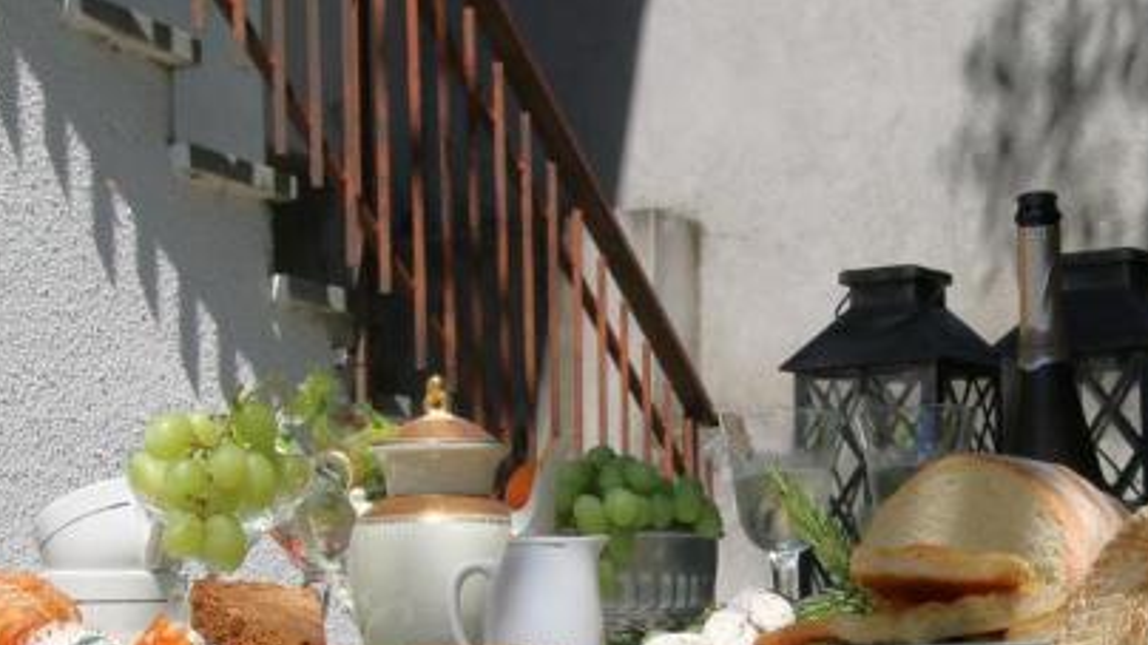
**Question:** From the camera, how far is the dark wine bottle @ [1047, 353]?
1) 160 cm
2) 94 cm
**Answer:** 1)

